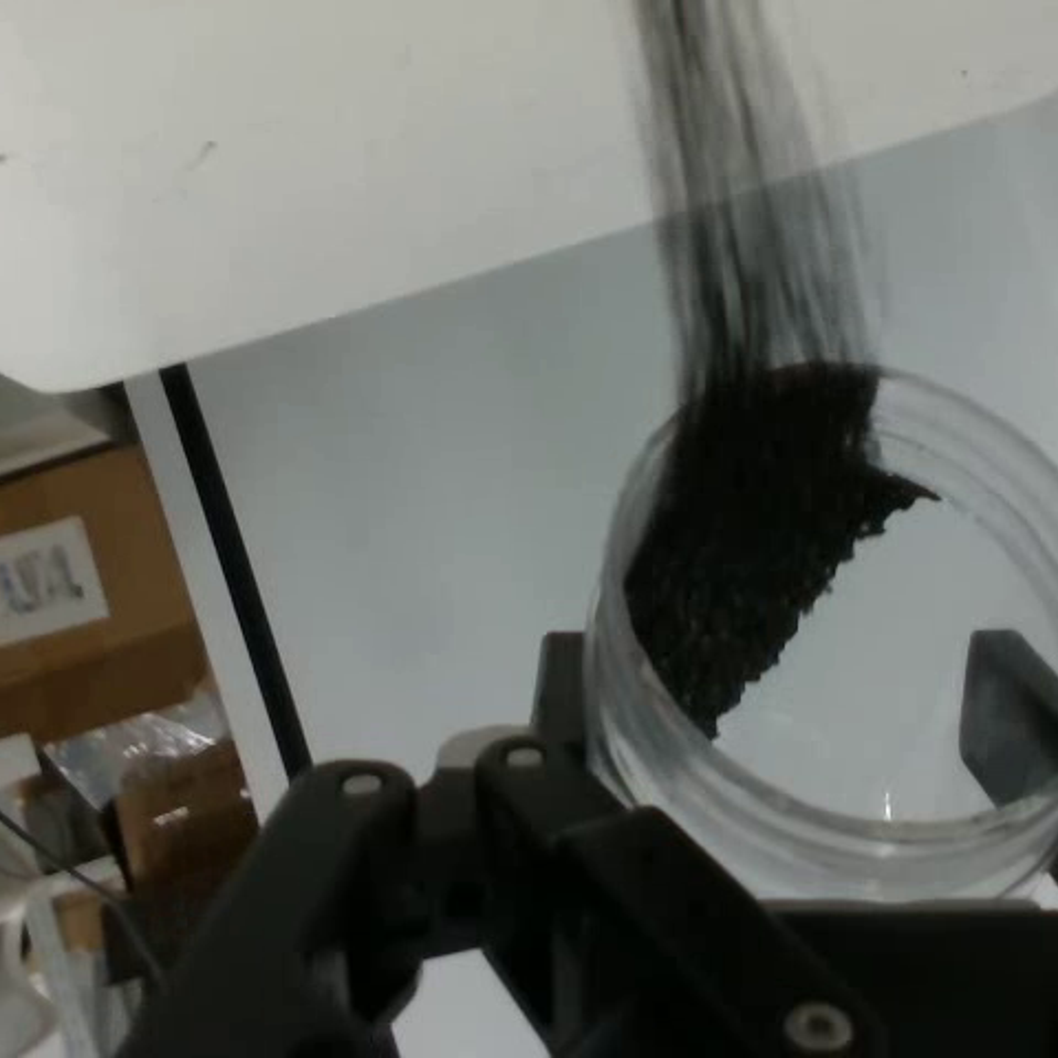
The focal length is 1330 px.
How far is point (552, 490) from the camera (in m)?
1.022
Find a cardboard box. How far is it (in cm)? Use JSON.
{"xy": [34, 585], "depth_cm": 118.0}
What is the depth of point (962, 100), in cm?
71.8
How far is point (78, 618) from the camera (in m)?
1.174
